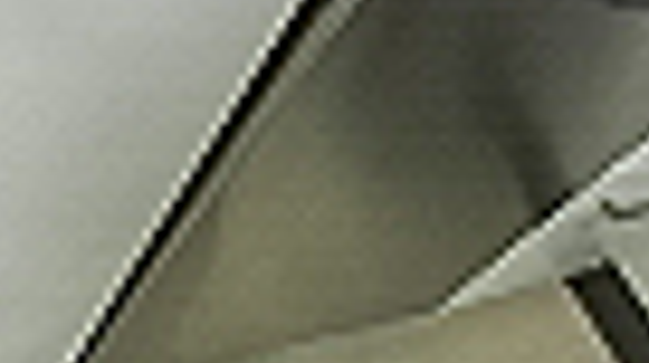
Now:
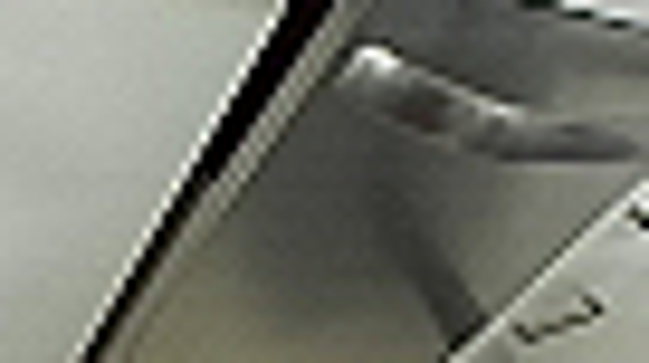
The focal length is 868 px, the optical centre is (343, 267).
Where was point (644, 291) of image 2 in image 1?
out of view
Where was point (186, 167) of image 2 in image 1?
out of view
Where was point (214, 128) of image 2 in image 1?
out of view
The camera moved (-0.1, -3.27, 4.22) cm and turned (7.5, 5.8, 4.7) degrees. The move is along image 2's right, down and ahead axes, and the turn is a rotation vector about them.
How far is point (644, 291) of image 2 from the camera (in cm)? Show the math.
Same point in image 1: out of view, so can't triangulate
Estimated depth ≈ 142.7 cm
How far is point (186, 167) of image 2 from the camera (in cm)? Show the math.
Same point in image 1: out of view, so can't triangulate
Estimated depth ≈ 44.5 cm
